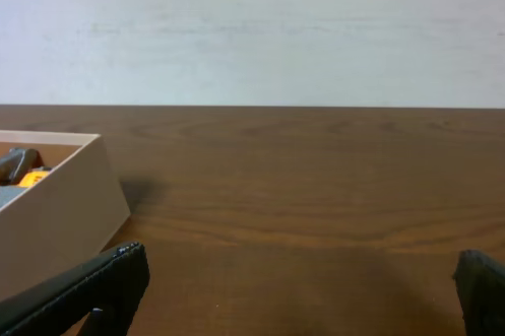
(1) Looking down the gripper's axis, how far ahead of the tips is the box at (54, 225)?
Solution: 140 mm.
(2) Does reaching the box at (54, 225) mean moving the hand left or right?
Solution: Left.
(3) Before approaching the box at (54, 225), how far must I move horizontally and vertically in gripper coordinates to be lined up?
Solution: Left: 197 mm, down: 92 mm.
